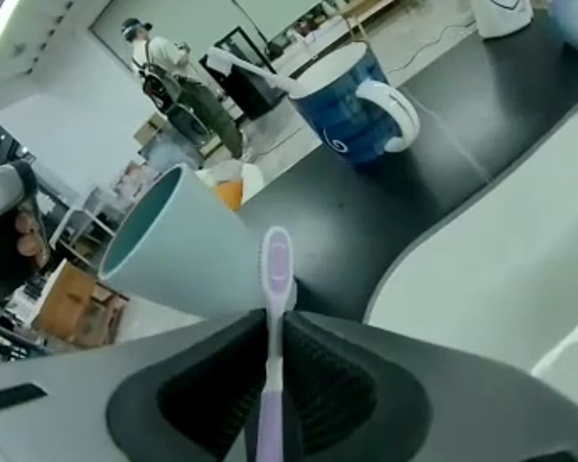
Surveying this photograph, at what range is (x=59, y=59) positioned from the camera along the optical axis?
7.940ft

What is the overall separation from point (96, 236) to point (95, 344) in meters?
2.818

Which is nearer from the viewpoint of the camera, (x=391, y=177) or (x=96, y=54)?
(x=391, y=177)

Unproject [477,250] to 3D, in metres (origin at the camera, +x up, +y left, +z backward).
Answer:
(-0.016, -0.118, -0.142)

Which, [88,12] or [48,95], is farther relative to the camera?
[48,95]

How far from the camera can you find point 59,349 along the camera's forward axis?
2.042 metres

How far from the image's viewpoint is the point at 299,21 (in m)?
2.914

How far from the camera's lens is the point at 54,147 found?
329.0cm

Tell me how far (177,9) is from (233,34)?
108.5 cm

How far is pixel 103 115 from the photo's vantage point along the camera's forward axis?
3.168 metres

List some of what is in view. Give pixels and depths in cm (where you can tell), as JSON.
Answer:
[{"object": "teal cup", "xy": [179, 241]}, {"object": "blue mug", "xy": [353, 105], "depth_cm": 16.8}, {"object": "purple toothbrush", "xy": [270, 427]}]

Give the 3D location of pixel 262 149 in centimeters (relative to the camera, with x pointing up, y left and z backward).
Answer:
(85.5, 28.2, -255.8)

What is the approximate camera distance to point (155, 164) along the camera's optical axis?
3346 millimetres

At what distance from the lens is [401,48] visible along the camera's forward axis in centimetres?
192.0

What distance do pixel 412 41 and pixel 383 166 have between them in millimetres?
2624

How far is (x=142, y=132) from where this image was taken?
3.375 metres

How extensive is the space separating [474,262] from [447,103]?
16.4cm

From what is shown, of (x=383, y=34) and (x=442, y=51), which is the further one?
(x=383, y=34)
